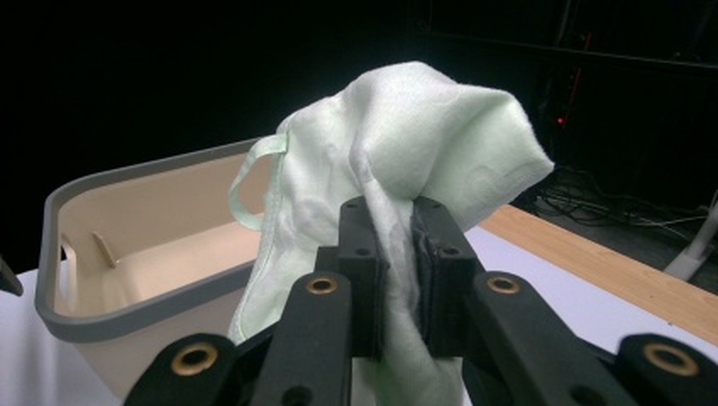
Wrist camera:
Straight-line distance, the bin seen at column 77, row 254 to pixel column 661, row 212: 1968 millimetres.
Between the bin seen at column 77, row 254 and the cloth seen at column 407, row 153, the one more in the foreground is the cloth.
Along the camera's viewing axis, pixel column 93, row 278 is 321 millimetres out.
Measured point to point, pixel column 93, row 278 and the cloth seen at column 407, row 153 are 344 millimetres apart.
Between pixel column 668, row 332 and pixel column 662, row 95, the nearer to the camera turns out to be pixel column 668, row 332.
